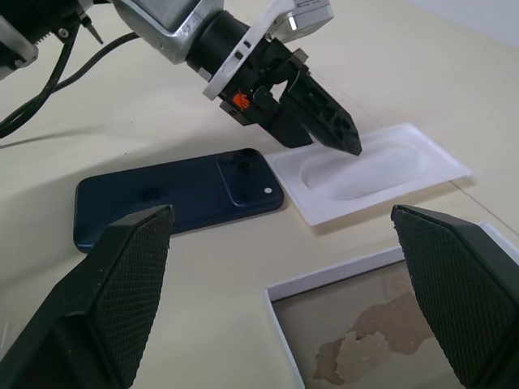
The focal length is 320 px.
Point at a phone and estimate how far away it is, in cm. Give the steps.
Pixel: (225, 186)
Edges: (74, 217), (274, 176)
Size in the image = √((274 - 74)² + (217 - 176)²) = 204 px
Actual size ≈ 15.9 cm
Depth = focal length · actual size / size in the image = 320 · 15.9 / 204 = 24.9 cm
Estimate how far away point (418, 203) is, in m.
0.257
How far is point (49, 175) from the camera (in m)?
0.281
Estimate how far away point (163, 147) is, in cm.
31.0
